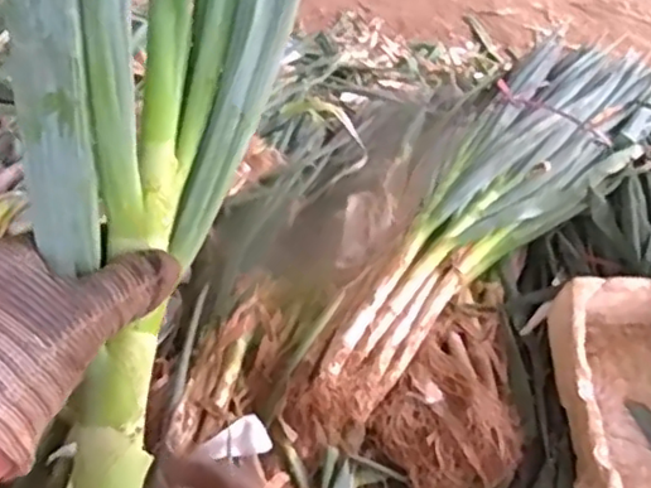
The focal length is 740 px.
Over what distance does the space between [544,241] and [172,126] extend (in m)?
0.901

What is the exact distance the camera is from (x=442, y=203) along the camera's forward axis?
1064mm

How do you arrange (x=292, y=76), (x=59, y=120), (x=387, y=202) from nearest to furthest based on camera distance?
(x=59, y=120)
(x=387, y=202)
(x=292, y=76)

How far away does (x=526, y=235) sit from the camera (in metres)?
1.073

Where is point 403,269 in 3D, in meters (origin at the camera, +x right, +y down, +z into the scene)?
(0.106, 0.034, 1.012)

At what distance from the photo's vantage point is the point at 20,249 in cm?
29.9

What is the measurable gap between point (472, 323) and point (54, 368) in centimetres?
82.7

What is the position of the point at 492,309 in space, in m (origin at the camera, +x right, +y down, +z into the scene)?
(0.239, 0.094, 1.067)

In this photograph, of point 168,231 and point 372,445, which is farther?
point 372,445

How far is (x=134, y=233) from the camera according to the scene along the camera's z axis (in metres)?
0.314

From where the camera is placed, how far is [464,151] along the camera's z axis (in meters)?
1.135

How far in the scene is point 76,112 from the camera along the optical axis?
0.969ft

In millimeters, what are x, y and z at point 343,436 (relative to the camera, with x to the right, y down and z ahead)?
(23, 252, 962)

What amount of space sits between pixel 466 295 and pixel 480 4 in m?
1.368

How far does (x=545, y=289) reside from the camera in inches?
42.07

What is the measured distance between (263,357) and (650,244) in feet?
1.919

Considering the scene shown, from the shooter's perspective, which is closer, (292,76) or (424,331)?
(424,331)

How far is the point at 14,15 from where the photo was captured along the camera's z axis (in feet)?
0.934

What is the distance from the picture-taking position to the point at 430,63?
1.894 m

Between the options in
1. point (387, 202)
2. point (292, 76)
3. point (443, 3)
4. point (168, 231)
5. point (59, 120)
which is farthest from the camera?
point (443, 3)

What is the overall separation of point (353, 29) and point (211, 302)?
47.91 inches

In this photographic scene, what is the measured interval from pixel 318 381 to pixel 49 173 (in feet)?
2.192

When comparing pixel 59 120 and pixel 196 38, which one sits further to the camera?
pixel 196 38
